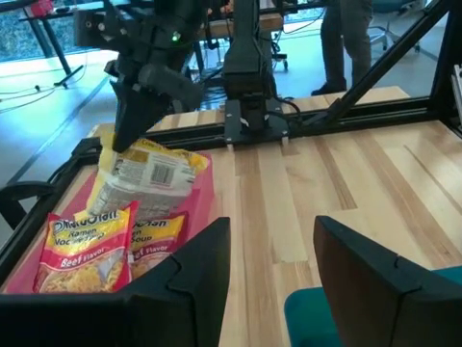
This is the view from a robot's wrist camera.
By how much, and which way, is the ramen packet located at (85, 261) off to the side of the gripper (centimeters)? left by 18.3 centimeters
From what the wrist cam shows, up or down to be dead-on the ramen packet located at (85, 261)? down
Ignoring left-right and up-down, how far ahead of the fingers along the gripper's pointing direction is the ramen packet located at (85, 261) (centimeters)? 17.9 centimeters
